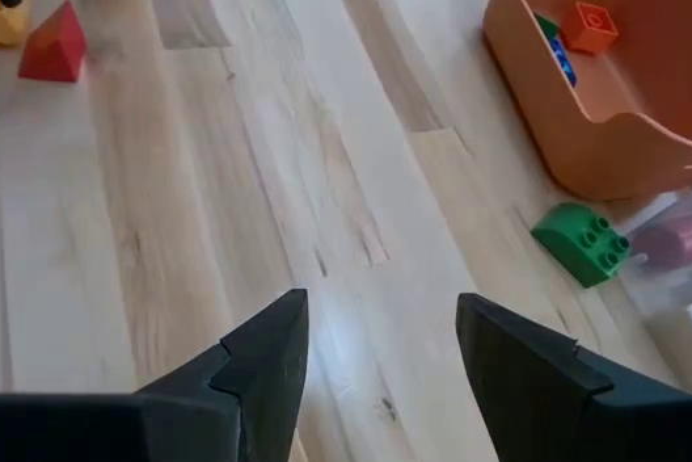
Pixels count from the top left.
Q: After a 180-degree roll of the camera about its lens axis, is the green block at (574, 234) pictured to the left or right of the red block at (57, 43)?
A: left
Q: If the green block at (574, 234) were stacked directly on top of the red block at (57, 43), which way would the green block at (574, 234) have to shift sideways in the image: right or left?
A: left
